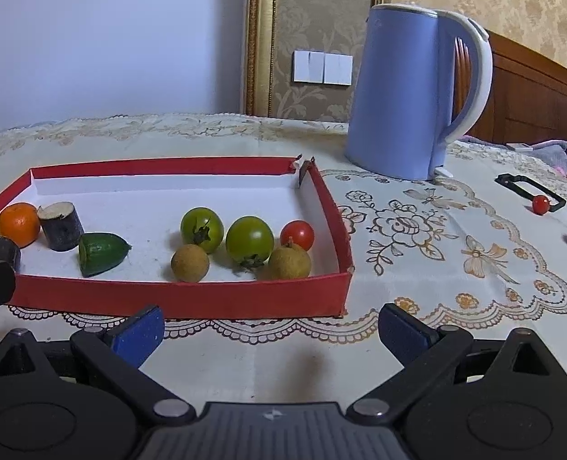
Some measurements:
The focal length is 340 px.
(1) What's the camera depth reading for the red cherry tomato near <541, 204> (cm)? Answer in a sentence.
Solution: The z-distance from the camera to the red cherry tomato near <541, 204> is 36.1cm.
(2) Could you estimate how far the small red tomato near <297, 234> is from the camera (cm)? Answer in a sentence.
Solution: The image puts the small red tomato near <297, 234> at a depth of 24.8cm.
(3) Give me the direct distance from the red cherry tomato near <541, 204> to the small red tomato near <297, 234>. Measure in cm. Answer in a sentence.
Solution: The 3D distance between the red cherry tomato near <541, 204> and the small red tomato near <297, 234> comes to 35.7cm.
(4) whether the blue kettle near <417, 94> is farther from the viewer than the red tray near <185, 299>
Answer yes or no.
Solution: Yes
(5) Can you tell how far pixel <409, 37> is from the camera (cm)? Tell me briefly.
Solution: Pixel <409, 37> appears at a camera distance of 34.5cm.
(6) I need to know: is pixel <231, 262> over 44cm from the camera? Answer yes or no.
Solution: No
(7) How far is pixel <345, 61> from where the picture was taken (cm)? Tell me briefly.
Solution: Pixel <345, 61> sits 86.2cm from the camera.
